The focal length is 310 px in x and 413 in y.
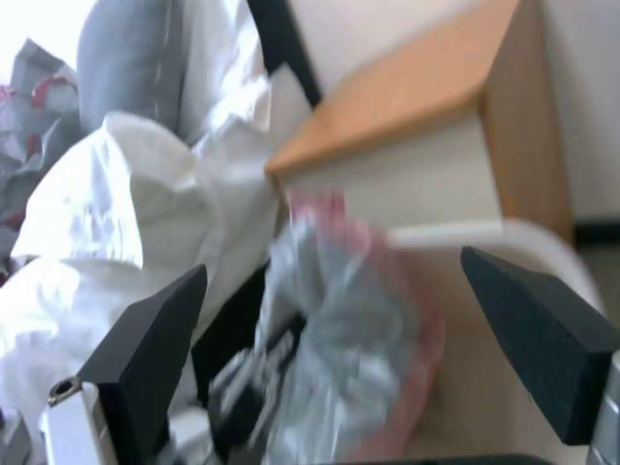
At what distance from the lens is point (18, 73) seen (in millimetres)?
786

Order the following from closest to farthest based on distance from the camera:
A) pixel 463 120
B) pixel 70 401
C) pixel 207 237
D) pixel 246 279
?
1. pixel 70 401
2. pixel 463 120
3. pixel 207 237
4. pixel 246 279

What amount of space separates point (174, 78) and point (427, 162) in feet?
1.832

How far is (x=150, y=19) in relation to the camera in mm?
619

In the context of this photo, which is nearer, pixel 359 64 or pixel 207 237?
pixel 207 237

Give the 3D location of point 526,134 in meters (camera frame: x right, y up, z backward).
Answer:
(0.299, 0.103, -0.431)

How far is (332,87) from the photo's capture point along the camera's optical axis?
2.702ft

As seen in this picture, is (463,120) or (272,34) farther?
(272,34)

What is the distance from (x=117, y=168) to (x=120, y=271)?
0.418 ft

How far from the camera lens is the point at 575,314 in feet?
0.261

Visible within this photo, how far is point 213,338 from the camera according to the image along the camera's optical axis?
0.559 metres

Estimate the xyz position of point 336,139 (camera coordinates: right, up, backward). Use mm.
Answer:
(38, 102, -458)

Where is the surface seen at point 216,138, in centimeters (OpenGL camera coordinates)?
(-18.8, 14.2, -62.8)

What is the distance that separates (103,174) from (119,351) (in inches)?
15.30

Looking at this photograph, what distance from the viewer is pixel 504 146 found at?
0.360 metres

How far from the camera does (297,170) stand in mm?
528

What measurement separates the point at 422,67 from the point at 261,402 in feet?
1.352

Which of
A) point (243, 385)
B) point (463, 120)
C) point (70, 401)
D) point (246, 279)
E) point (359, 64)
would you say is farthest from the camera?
point (359, 64)

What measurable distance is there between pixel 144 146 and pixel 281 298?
0.269 m

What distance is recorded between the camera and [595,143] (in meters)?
0.570

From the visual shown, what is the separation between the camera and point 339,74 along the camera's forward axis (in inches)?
31.23

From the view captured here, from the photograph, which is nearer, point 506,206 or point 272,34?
point 506,206

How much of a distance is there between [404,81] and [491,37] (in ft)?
0.386
